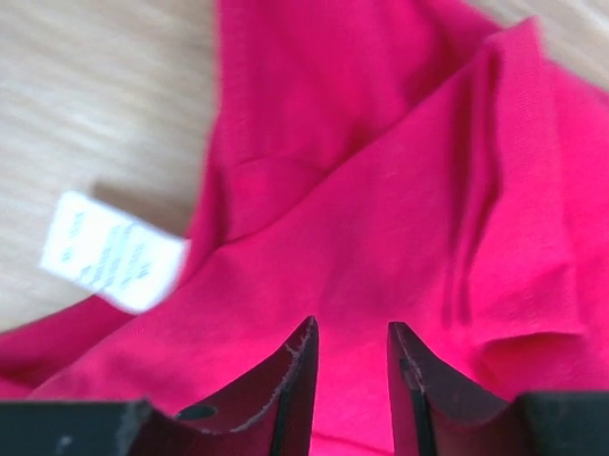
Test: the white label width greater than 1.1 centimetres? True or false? True.
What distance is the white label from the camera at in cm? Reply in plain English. 13.1 centimetres from the camera.
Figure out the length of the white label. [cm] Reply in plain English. Around 4.2 centimetres long.
